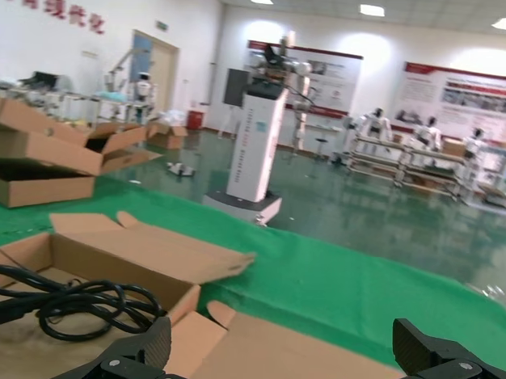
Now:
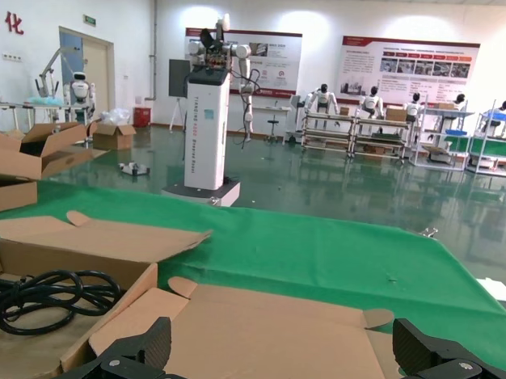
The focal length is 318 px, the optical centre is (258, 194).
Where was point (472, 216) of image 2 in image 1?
out of view
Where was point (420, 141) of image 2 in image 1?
[477, 180]
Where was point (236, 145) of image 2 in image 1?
[283, 160]
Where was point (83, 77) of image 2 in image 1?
[147, 78]
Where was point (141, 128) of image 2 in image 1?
[192, 130]
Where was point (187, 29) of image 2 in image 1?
[250, 41]
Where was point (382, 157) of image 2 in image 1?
[432, 191]
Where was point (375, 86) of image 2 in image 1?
[433, 117]
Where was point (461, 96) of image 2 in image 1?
out of view
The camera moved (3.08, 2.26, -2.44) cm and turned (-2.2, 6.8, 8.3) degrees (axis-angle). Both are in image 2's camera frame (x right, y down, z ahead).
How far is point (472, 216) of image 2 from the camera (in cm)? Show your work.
Match in image 1: out of view, so can't triangulate
Depth by eye ≈ 355.4 cm
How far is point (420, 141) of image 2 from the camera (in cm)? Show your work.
Match in image 1: (477, 180)
Lens distortion: small
Without the rotation = (477, 180) rotated by (2.2, -6.8, -8.3) degrees = (421, 142)
Parallax in x = 421 - 420 = 1 px, too small to triangulate
Depth by eye ≈ 596.7 cm
